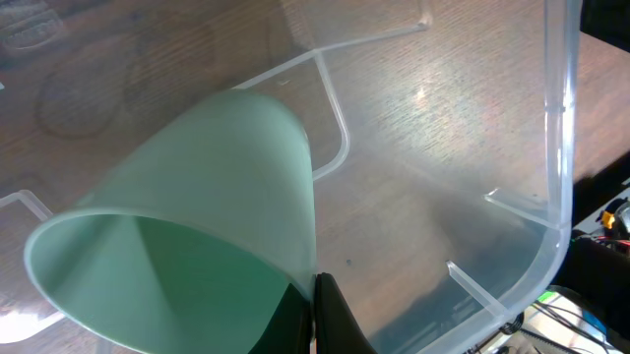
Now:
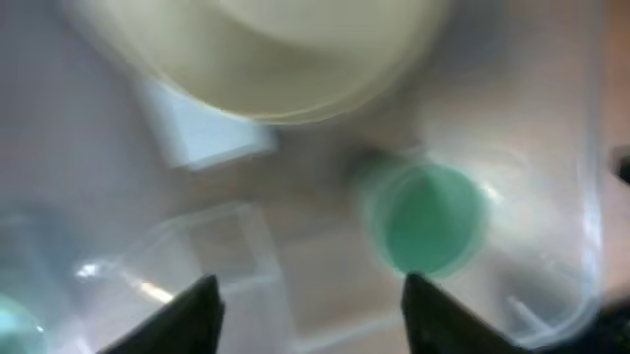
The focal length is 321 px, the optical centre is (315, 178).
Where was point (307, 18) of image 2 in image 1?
out of view
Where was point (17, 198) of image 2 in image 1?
out of view
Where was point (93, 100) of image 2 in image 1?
out of view
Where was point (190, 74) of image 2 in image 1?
out of view
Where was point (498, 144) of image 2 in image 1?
[401, 20]
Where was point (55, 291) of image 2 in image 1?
out of view
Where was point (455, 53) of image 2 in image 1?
out of view
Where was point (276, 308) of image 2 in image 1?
hidden
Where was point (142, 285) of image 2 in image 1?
out of view
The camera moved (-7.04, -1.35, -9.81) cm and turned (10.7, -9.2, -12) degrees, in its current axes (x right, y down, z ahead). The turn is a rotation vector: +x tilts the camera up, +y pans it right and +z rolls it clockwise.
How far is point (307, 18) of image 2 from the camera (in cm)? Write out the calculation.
Match in image 1: out of view, so can't triangulate
Depth: about 22.4 cm
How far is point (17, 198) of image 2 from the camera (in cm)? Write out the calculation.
Match in image 1: out of view, so can't triangulate
Depth: about 25.2 cm
